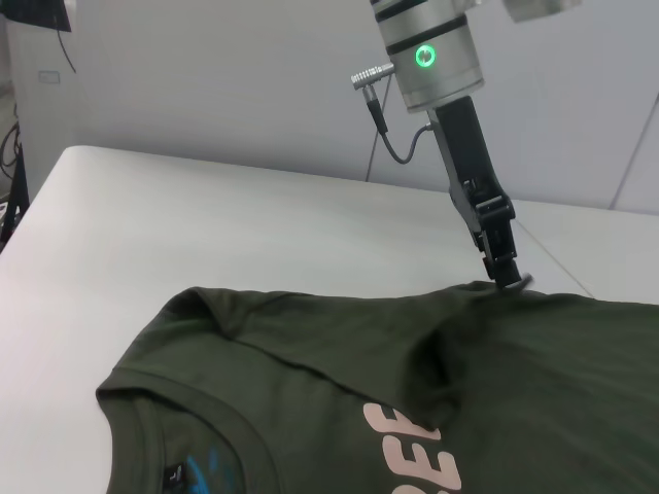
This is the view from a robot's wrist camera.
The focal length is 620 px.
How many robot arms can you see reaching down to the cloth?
There is one robot arm.
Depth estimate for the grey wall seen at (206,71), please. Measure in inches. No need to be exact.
30 in
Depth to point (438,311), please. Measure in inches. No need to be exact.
23 in
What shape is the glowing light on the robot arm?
A round ring
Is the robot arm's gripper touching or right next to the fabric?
Yes, the tip of the gripper is right at the edge of the fabric.
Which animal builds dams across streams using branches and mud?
Beavers build dams across streams using branches and mud.
